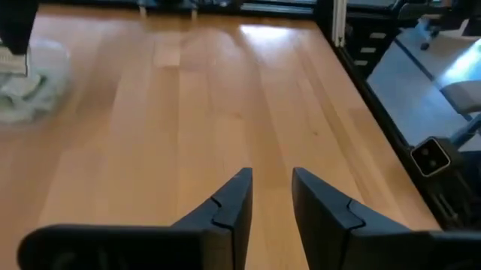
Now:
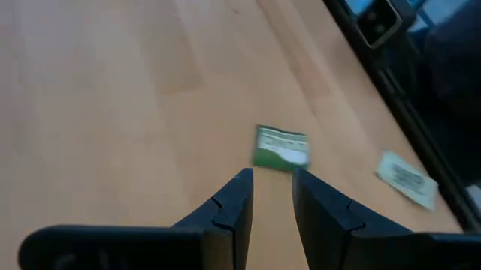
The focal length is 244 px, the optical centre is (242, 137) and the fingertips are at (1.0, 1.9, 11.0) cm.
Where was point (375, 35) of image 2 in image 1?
[429, 168]
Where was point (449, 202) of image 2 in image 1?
out of view
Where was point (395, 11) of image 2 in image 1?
[445, 154]
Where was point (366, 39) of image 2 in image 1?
[420, 168]
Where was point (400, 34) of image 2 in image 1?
[450, 171]
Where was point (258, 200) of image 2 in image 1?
out of view
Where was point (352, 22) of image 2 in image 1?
[408, 151]
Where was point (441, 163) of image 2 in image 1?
out of view
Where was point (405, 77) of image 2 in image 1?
[458, 206]
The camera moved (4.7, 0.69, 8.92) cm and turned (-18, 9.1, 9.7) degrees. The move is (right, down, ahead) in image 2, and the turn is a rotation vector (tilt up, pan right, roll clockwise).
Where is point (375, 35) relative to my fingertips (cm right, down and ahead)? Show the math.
Match in image 1: (429, 168)
Lens distortion: small
Without the rotation = (429, 168) rotated by (18, -9.1, -9.7) degrees = (374, 65)
Parallax in y = 65 - 35 = 30 px
Pixels from centre = 65 - 137 = -72 px
Depth = (focal length * move down - pixels from centre * move ahead) / parallax = (244 * 0.69 - (-72) * 8.92) / 30 = (168.36 - (-642.24)) / 30 = 810.6 / 30 = 27.0 cm
Right of the camera ≈ 14.9 cm
Down from the camera ≈ -11.4 cm
From the fingertips = (right, down, depth) - fingertips = (14.9, -11.4, 27.0) - (1.0, 1.9, 11.0) = (13.9, -13.3, 16.0) cm
Is that point where the fingertips would close? no
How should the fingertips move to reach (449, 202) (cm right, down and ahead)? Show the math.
Match in image 1: out of view, so can't triangulate
Estimated depth ≈ 24.3 cm
Right of the camera ≈ 21.0 cm
Down from the camera ≈ 6.6 cm
From the fingertips = (right, down, depth) - fingertips = (21.0, 6.6, 24.3) - (1.0, 1.9, 11.0) = (20.0, 4.7, 13.3) cm
Is that point where the fingertips would close? no
